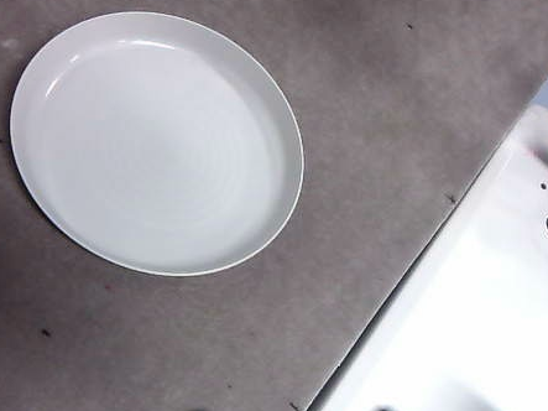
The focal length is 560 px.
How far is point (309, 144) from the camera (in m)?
0.43
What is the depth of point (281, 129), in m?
0.41
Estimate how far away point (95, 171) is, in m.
0.36
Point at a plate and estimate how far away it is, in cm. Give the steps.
Position in the image: (156, 140)
Endpoints: (21, 75), (292, 211)
Size in pixels = √((292 − 21)² + (211 − 75)²) = 303 px
Physical size ≈ 18.7 cm
Depth = focal length × physical size ÷ size in pixels = 560 × 18.7 ÷ 303 = 34.6 cm
